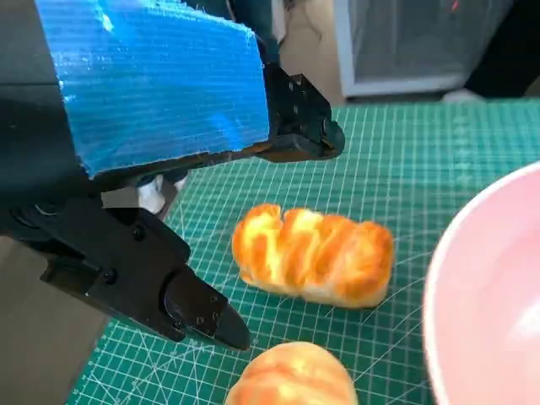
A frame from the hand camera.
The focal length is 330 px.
- distance camera pixel (x=288, y=314)
Answer in centimeters. Digits only.
= 23.7
- What's the distance to pixel (x=331, y=51) from the camera position in centimeters? Digits only.
= 166.6
- I want the one farther from the camera, pixel (x=353, y=38) or pixel (x=379, y=359).
= pixel (x=353, y=38)
